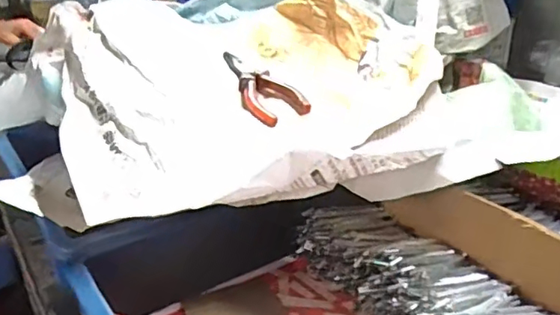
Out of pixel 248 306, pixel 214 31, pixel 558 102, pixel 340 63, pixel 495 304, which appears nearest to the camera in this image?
pixel 495 304

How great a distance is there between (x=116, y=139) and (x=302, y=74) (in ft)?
0.703

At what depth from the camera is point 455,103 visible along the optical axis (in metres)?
0.509

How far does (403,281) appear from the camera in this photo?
1.366ft

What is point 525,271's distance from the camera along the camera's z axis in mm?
430

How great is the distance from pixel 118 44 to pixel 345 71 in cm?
23.7

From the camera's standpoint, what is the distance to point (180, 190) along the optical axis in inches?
17.34

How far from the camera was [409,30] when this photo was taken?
574 millimetres

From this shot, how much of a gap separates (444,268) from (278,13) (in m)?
0.364

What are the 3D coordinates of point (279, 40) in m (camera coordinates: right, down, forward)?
(0.000, -0.135, 0.637)

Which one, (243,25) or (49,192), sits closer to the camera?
(49,192)

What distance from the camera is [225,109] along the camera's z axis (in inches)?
21.34

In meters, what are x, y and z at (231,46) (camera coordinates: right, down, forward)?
(-0.056, -0.128, 0.641)

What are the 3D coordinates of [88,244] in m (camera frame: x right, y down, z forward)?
(-0.142, 0.064, 0.411)

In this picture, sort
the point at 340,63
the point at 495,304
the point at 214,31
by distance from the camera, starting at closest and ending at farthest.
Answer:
the point at 495,304
the point at 340,63
the point at 214,31

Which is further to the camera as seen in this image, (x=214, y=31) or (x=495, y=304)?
(x=214, y=31)

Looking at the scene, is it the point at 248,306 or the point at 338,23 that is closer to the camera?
the point at 248,306

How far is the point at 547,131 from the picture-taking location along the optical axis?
0.496 meters

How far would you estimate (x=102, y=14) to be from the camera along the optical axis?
594 mm

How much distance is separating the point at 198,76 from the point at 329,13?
0.164 meters

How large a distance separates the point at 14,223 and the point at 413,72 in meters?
0.443

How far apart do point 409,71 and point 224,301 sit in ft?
0.914

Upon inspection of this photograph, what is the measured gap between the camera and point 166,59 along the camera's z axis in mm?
586
